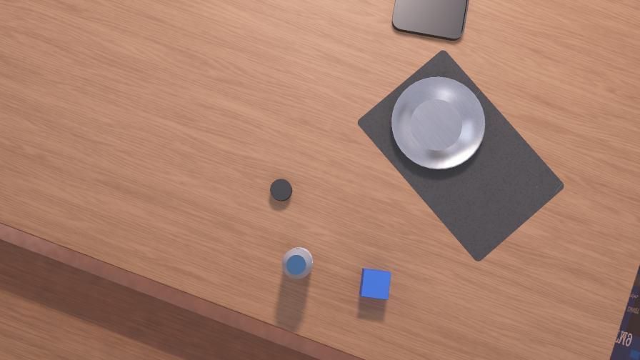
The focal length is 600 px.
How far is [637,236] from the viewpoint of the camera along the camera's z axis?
42.34 inches

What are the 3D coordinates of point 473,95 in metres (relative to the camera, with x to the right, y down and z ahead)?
(0.274, -0.151, 1.074)

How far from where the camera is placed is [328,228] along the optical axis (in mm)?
1075

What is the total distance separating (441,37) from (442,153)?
0.213 meters

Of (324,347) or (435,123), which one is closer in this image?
(435,123)

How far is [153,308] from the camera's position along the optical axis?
1.566 m

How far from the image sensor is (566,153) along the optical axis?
3.572ft

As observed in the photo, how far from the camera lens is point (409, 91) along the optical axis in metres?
1.077

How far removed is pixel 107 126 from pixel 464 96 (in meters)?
0.645

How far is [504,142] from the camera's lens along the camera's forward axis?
1090mm

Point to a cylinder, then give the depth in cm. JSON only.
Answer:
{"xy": [281, 190], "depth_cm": 105.8}

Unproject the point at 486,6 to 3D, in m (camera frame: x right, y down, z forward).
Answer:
(0.308, -0.321, 1.114)

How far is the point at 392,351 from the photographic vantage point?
1055mm

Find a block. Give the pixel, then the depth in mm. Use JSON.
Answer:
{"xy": [375, 283], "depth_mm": 1021}

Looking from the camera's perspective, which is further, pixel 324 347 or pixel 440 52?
pixel 324 347

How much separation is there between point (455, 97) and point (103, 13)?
660 mm

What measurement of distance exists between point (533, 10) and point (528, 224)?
0.395 m

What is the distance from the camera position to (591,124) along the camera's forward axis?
1094 millimetres

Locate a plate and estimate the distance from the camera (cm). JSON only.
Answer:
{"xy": [438, 123], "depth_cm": 108.8}

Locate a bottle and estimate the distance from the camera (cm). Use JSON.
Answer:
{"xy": [297, 263], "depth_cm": 92.5}

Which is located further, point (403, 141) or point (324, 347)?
point (324, 347)
